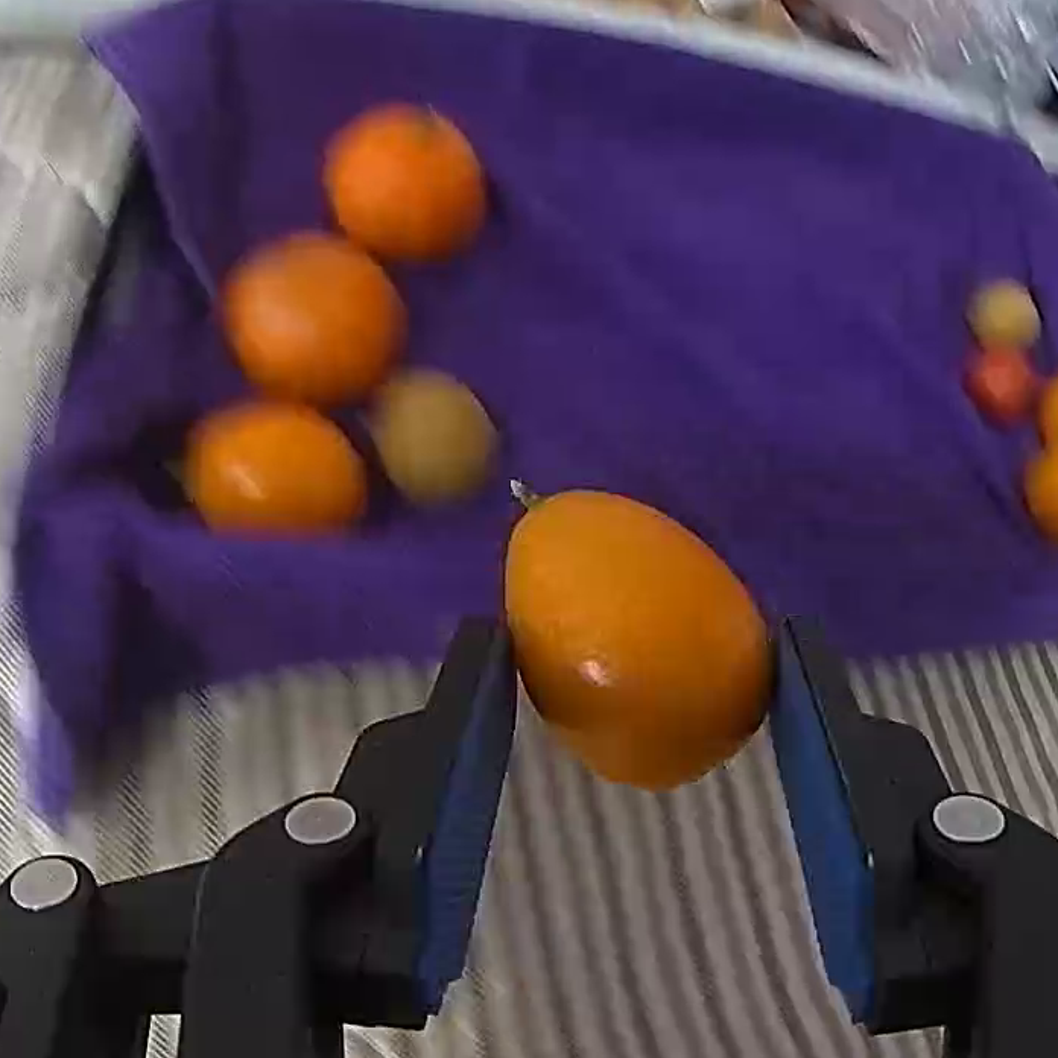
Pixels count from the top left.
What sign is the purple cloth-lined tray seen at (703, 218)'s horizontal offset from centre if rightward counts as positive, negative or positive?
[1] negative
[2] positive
[2] positive
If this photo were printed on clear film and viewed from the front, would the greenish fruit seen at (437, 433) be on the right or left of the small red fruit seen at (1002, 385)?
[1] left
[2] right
[1] left
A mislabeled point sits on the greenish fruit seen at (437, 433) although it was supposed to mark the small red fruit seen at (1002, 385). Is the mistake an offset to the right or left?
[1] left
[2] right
[1] left
